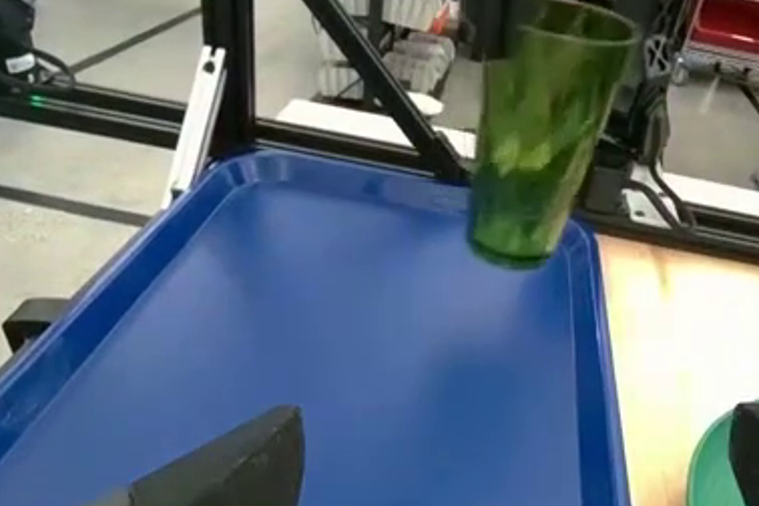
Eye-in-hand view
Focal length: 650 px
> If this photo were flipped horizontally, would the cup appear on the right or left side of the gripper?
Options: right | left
left
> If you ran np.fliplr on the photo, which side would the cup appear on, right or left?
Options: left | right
left
